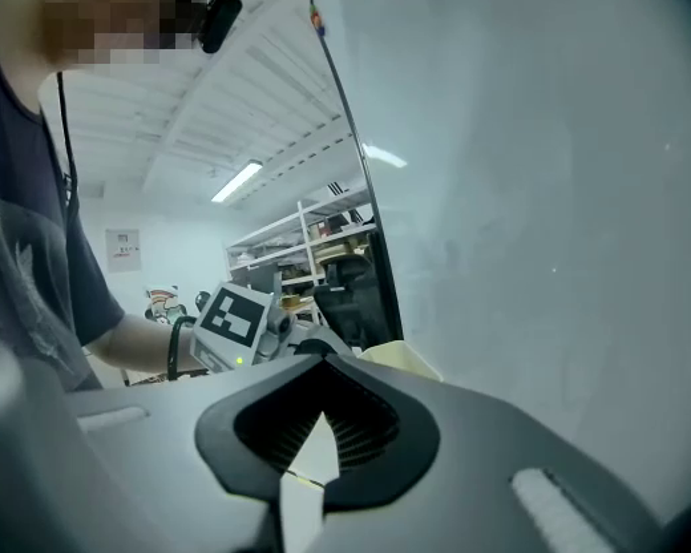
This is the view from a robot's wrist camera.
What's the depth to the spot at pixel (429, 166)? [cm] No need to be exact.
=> 15 centimetres
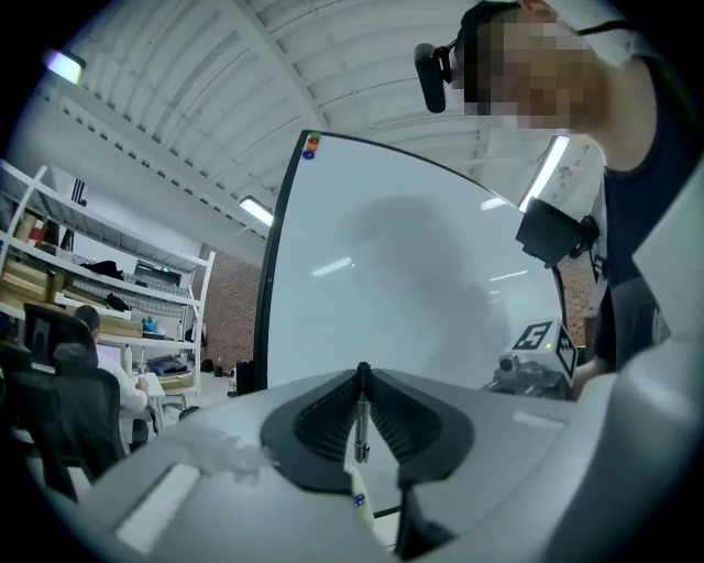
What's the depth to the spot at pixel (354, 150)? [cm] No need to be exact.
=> 36 centimetres
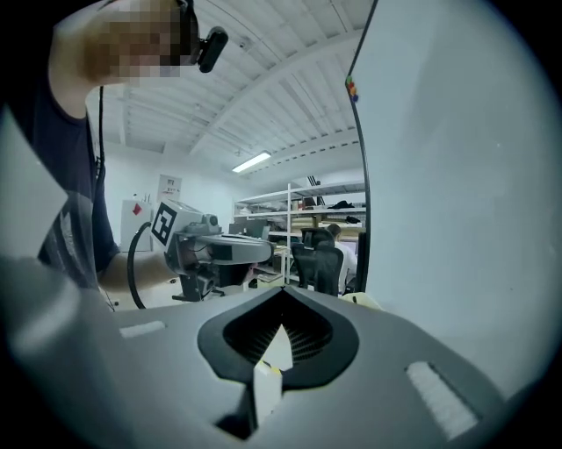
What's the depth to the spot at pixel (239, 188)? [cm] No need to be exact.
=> 359 centimetres
